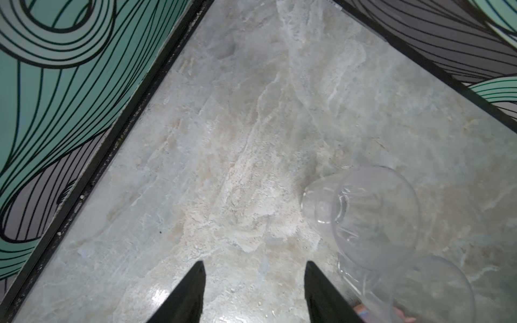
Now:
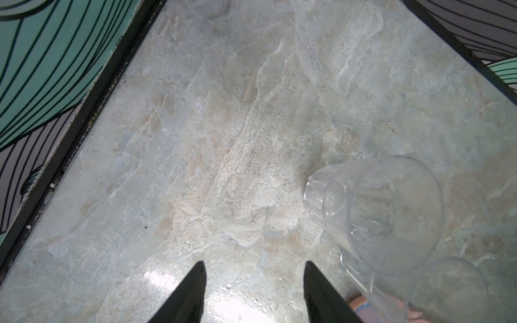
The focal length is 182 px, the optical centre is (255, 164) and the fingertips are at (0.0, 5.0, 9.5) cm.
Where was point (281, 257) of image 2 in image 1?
[282, 263]
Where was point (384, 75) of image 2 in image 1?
[369, 98]
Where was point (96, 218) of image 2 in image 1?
[119, 224]
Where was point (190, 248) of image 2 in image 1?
[198, 252]
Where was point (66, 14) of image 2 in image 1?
[108, 60]
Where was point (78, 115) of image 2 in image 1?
[108, 137]
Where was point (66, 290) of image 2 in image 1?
[89, 288]
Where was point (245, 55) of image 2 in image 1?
[248, 86]
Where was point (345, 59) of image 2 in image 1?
[334, 86]
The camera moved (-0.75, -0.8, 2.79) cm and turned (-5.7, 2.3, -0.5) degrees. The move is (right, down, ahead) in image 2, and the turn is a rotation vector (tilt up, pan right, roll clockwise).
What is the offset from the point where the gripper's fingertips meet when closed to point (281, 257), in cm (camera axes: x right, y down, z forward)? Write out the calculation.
In image 1: (282, 263)
Lens distortion: small
Corrected for the turn = (282, 263) rotated by (5.7, -2.3, 0.5) degrees = (273, 240)
Shift in y = 240 - 257 = -17 px
Pixels from centre = 240 - 164 = 76 px
Depth = (focal length · move down - pixels from centre · move ahead) / shift = (182 · (-0.8) - 76 · 2.79) / (-17) = (-145.6 - 212.04) / (-17) = -357.64 / (-17) = 21.0 cm
Right of the camera ≈ 3.1 cm
Down from the camera ≈ 10.2 cm
From the fingertips = (right, down, depth) - fingertips = (3.1, 10.2, 21.0) - (0.0, 5.0, 9.5) = (3.1, 5.2, 11.5) cm
If I closed now, would that point be between the fingertips? no
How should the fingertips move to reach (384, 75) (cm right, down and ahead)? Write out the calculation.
In image 1: (369, 98)
Lens distortion: small
Corrected for the turn = (369, 98) rotated by (5.7, -2.3, 0.5) degrees = (364, 80)
Shift in x = 364 - 384 = -20 px
Pixels from centre = 364 - 255 = 109 px
Depth = (focal length · move right - pixels from centre · move ahead) / shift = (182 · (-0.75) - 109 · 2.79) / (-20) = (-136.5 - 304.11) / (-20) = -440.61 / (-20) = 22.0 cm
Right of the camera ≈ 15.7 cm
Down from the camera ≈ -10.1 cm
From the fingertips = (right, down, depth) - fingertips = (15.7, -10.1, 22.0) - (0.0, 5.0, 9.5) = (15.7, -15.1, 12.5) cm
If I closed now, would that point be between the fingertips? no
